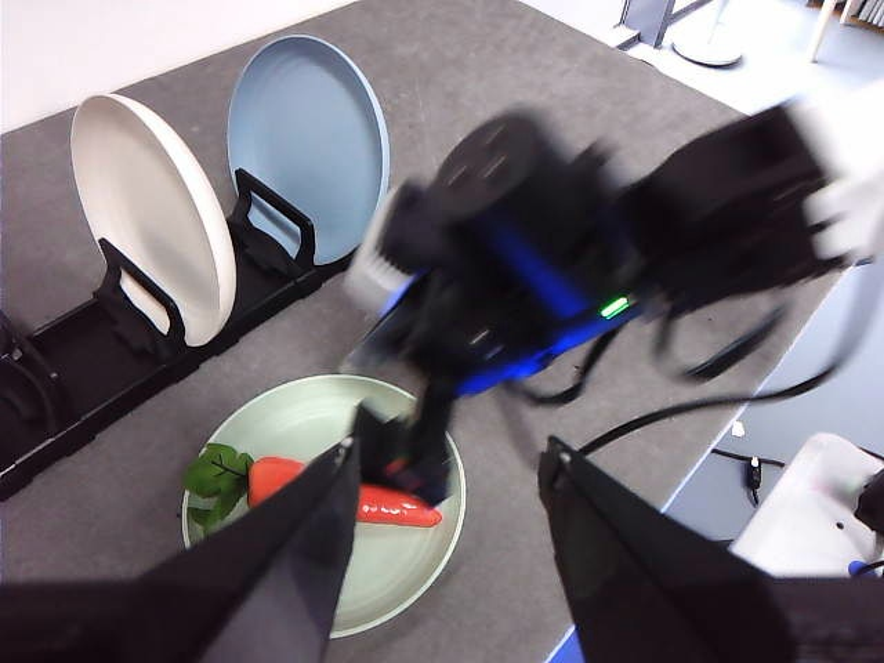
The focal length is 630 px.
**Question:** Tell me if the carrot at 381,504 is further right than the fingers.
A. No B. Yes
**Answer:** A

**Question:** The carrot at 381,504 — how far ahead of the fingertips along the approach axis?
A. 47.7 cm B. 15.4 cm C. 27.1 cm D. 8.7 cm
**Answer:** C

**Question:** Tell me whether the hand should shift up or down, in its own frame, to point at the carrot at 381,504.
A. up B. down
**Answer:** B

